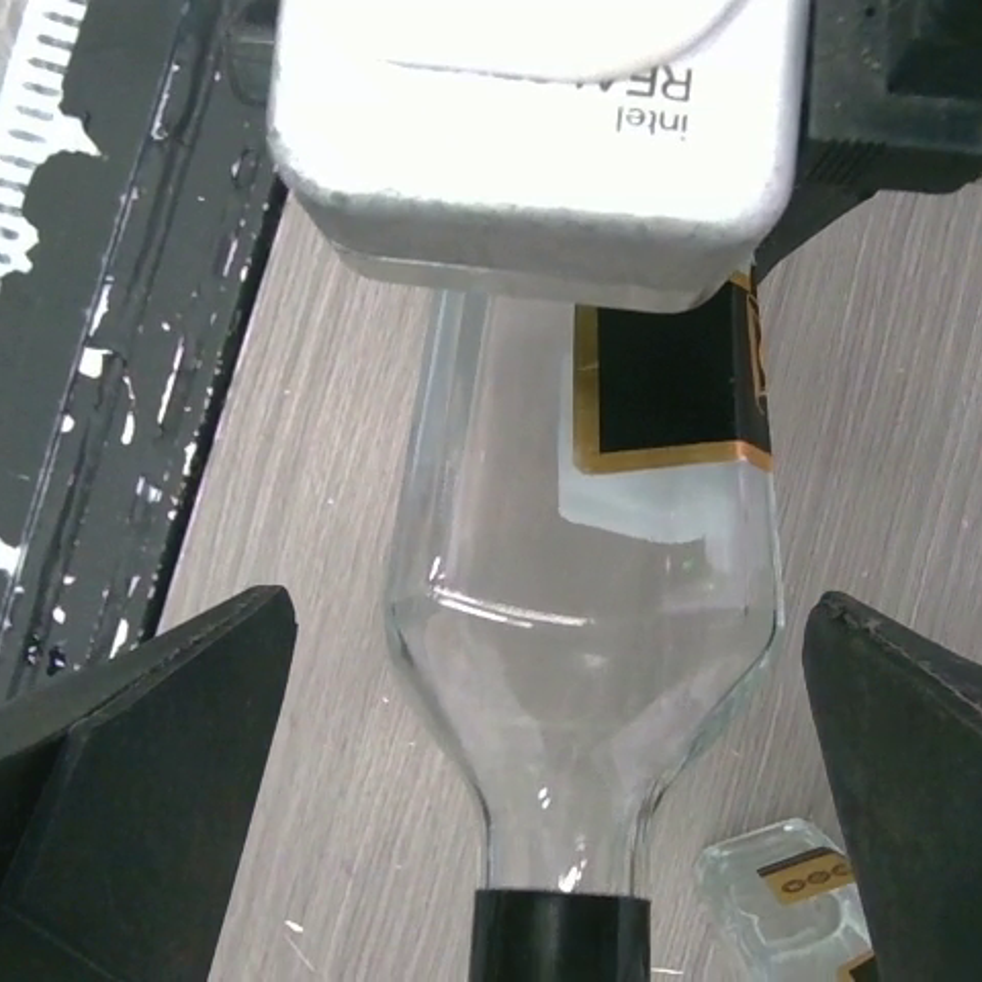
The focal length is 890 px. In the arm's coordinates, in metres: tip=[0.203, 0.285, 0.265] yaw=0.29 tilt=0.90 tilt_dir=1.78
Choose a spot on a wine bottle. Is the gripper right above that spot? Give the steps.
Wine bottle: at (584, 563)
Where the gripper would land: (540, 609)
Error right in the picture ≈ 0.006 m
Error up in the picture ≈ 0.009 m
Picture right, in the arm's axes = (cos(yaw), sin(yaw)) = (cos(0.29), sin(0.29)) = (0.958, 0.286)
Picture up, in the arm's axes = (-sin(yaw), cos(yaw)) = (-0.286, 0.958)
Move = error right × picture right + error up × picture up = 0.006 × (0.958, 0.286) + 0.009 × (-0.286, 0.958) = (0.003, 0.010) m
New position = tip + move = (0.203, 0.285) + (0.003, 0.010) = (0.206, 0.295) m
Length of the move = √(0.003² + 0.010²) = 0.010 m
Lined up (within 0.02 m)? 0.010 < 0.02, so yes
